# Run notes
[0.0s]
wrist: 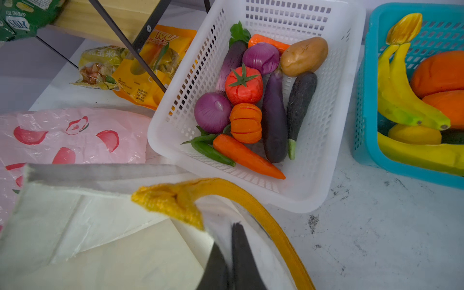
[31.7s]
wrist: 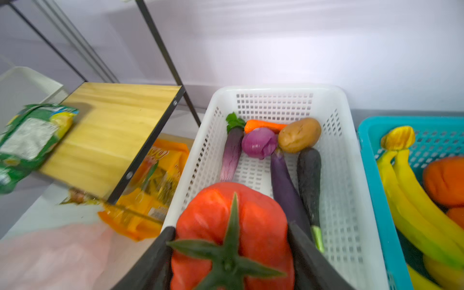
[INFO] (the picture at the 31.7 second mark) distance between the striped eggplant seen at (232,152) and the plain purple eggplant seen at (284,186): 123 mm
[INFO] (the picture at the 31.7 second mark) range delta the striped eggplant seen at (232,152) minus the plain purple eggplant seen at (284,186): 67 mm
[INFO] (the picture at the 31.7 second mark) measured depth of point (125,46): 462 mm
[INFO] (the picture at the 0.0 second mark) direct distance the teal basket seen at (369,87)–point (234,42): 268 mm
